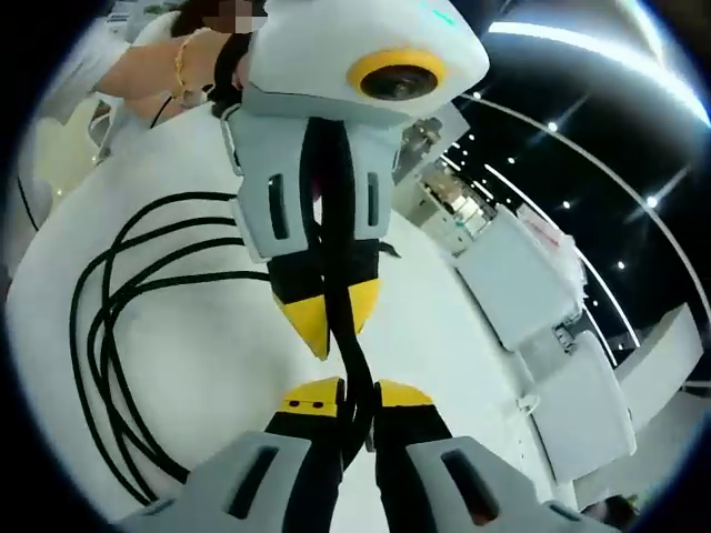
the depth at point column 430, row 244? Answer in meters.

0.746 m

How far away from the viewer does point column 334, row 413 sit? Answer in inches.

2.8 in

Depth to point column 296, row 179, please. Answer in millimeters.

89 mm

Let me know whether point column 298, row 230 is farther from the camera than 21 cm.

nope

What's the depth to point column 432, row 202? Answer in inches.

140.1 in

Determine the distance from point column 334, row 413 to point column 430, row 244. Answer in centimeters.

72.0 cm

